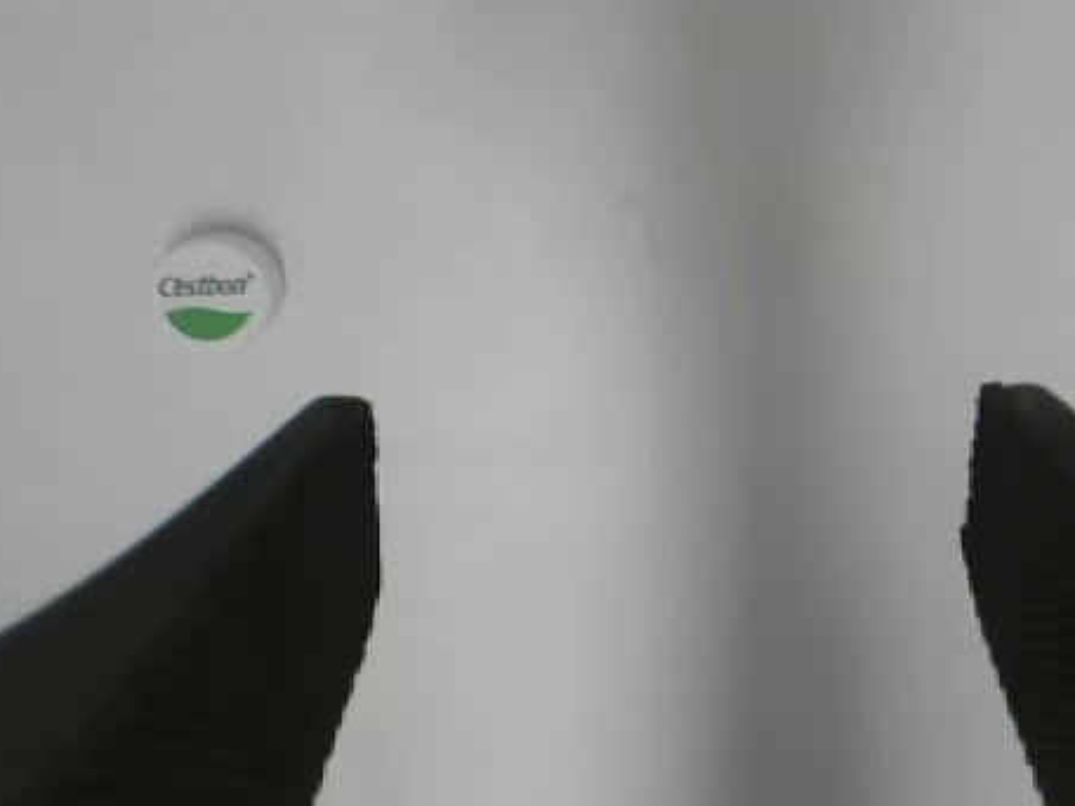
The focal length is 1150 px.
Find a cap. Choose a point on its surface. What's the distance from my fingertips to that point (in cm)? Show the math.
Where the fingertips would meet: at (675, 478), depth ≈ 12.1 cm
Cap: at (220, 286), depth ≈ 29.8 cm
Forward = object depth − fingertip depth = 29.8 − 12.1 = 17.7 cm
Right of the fingertips ≈ -11.8 cm
Down from the fingertips ≈ -1.2 cm
Distance = √(forward² + right² + down²) = √(17.7² + (-11.8)² + (-1.2)²) = 21.3 cm
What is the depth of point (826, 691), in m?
0.330
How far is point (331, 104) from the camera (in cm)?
29.2
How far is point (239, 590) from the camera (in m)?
0.087
